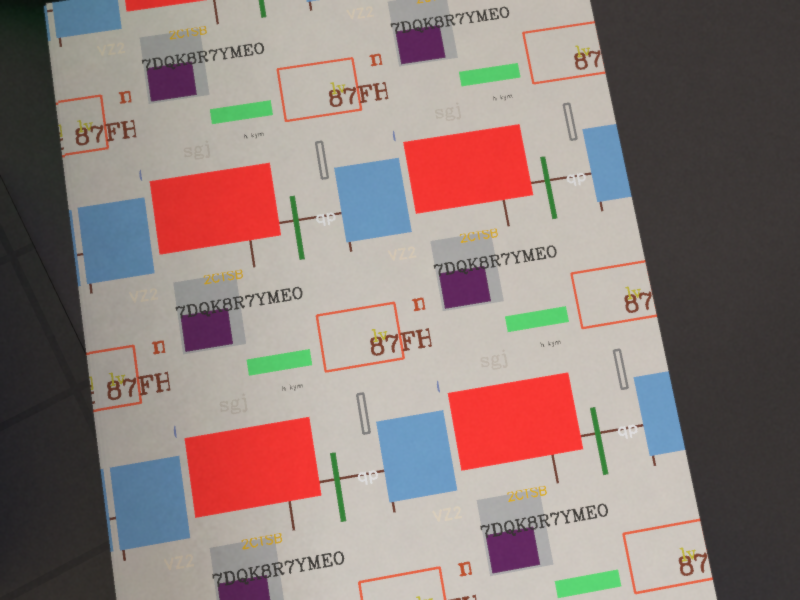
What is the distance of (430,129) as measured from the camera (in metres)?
0.227

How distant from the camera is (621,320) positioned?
0.222 meters

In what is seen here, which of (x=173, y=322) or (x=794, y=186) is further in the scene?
(x=794, y=186)

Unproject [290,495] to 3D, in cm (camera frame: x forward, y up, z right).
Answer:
(21.3, -4.9, -2.8)

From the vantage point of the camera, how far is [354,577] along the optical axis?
21.1cm

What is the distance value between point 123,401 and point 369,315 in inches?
2.60

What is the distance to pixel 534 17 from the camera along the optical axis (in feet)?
0.764

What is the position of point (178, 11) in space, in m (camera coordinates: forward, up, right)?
(0.230, 0.078, -0.060)

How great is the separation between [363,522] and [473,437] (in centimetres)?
3.5

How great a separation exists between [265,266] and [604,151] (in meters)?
0.096

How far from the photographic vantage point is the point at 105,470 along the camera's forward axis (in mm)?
213

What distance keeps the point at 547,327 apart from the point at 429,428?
0.040 metres

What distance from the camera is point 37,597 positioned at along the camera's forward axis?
222 millimetres

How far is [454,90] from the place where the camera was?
0.752 feet

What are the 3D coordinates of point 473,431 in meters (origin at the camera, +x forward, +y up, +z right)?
(0.217, -0.034, 0.019)

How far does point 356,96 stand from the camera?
22.8 centimetres

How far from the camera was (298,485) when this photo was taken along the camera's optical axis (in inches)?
8.41

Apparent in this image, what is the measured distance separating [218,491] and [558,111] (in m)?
0.134

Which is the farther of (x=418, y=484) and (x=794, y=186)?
(x=794, y=186)
